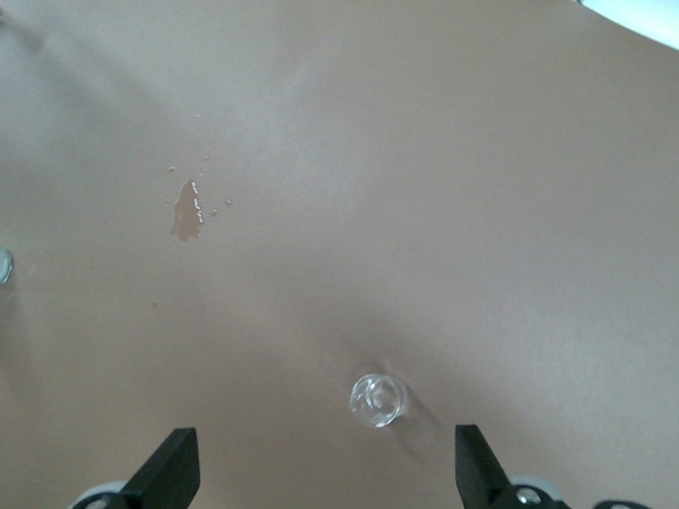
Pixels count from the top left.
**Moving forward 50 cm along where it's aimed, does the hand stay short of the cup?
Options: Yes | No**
No

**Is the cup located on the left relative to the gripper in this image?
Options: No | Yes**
No

